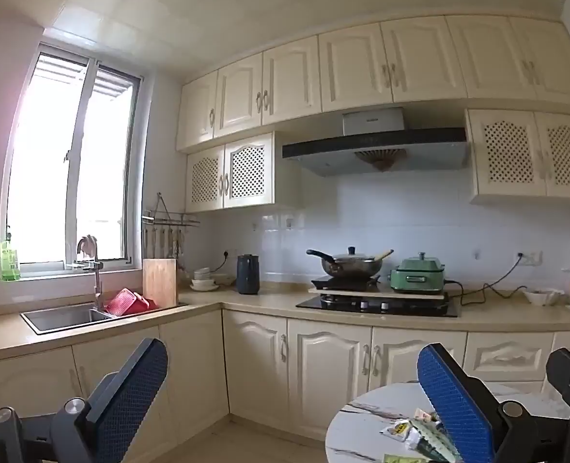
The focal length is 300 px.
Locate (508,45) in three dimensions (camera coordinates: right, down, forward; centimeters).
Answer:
(120.7, -107.0, 115.4)

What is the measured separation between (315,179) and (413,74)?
101.7 cm

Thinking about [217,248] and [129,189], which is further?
[217,248]

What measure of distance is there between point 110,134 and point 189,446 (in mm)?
2110

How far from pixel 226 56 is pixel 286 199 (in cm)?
119.0

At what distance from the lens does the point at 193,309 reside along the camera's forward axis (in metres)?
1.575

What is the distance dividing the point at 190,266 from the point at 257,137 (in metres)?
1.091

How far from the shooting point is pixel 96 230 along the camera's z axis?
1.815 m

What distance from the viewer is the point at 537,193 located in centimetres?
119.1

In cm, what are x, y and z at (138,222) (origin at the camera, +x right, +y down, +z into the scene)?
(-101.1, -7.8, 199.9)

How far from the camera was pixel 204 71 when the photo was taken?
2.212 m

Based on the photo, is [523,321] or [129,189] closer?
[523,321]

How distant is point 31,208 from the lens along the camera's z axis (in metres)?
1.383

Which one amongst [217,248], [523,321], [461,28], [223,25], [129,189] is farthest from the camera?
[217,248]

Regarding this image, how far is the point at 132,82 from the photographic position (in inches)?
80.80

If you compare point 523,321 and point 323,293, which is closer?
point 523,321

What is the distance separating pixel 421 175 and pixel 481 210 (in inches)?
17.51

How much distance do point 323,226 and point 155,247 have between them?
1183 millimetres

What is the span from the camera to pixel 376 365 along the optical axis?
1.325m

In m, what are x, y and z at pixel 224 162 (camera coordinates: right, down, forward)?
(-0.433, -0.499, 2.190)

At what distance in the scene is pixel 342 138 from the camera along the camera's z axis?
5.173 feet

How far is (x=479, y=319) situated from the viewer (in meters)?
1.156

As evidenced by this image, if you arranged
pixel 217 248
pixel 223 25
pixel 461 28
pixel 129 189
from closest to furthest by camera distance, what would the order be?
pixel 461 28 → pixel 223 25 → pixel 129 189 → pixel 217 248
